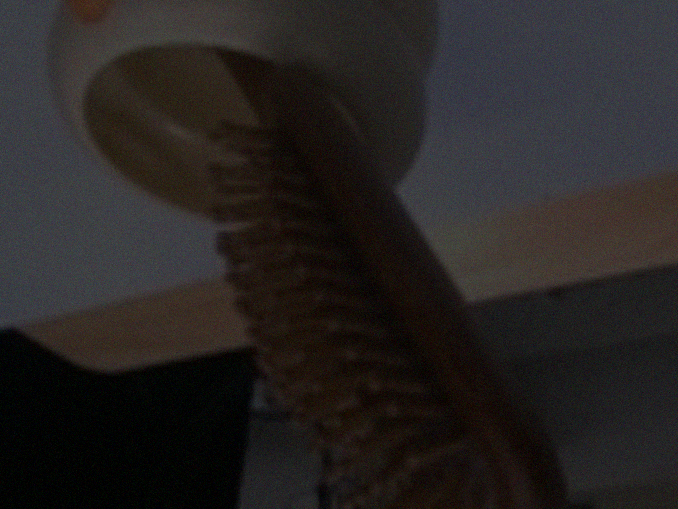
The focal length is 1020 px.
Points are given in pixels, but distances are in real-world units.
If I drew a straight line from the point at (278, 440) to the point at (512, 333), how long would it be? 64.7 centimeters
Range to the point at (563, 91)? 38.0 centimeters
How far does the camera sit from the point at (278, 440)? 218.5 centimeters
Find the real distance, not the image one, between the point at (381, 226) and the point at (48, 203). 33.9 centimeters
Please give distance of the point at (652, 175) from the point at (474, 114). 8.0 centimeters
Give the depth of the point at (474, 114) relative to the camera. 40.1 centimeters
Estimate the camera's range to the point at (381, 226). 20.5 centimeters
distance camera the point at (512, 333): 178.0 centimeters
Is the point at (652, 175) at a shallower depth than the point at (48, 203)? Yes
